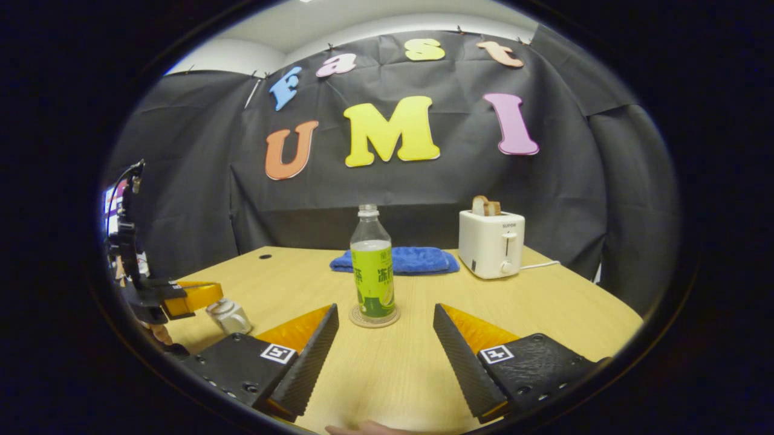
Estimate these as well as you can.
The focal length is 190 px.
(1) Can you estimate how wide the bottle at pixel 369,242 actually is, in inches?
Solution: around 2 in
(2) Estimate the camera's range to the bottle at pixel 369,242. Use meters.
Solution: around 0.27 m
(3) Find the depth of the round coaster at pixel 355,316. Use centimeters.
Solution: around 31 cm
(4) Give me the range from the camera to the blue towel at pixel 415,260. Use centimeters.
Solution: around 51 cm
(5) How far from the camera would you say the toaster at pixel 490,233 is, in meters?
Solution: around 0.38 m
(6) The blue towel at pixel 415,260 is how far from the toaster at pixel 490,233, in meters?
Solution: around 0.22 m
